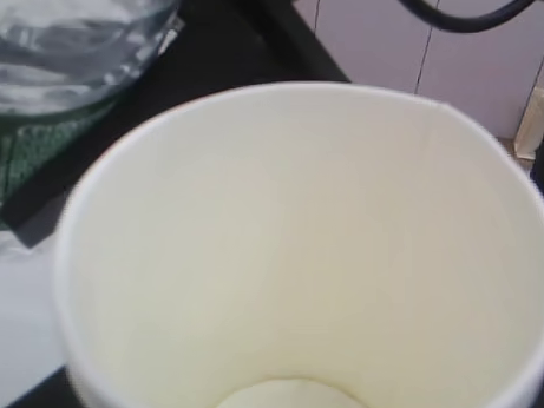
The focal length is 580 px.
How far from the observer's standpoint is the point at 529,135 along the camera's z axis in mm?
1880

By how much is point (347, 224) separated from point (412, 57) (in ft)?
5.978

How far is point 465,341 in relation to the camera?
0.100 meters

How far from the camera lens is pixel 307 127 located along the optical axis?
0.106 meters

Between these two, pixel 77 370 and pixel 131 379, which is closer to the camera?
pixel 77 370

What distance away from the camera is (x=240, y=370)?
0.139m

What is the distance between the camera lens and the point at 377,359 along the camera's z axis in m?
0.131

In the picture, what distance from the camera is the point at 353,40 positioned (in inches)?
72.19

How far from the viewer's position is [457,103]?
6.196 feet

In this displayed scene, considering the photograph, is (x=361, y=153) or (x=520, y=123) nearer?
(x=361, y=153)

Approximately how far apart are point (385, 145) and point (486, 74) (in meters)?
1.877

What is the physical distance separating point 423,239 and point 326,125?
2.8 centimetres

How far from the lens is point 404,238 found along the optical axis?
11.2 centimetres

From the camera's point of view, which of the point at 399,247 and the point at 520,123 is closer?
the point at 399,247

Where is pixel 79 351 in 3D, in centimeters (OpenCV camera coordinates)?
(-2.1, 1.7, 6.6)

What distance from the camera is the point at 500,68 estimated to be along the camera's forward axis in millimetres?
1797

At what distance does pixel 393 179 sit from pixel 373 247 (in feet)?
0.055

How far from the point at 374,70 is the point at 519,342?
1876 mm

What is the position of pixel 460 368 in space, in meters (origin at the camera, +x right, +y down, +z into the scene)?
(0.033, 0.029, 0.101)

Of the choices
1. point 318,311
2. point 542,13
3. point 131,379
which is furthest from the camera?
point 542,13

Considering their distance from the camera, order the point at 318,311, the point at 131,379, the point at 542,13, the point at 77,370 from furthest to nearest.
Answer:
the point at 542,13 > the point at 318,311 > the point at 131,379 > the point at 77,370

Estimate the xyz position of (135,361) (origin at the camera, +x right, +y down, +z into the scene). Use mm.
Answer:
(-23, 26, 99)

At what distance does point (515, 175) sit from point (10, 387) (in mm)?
246
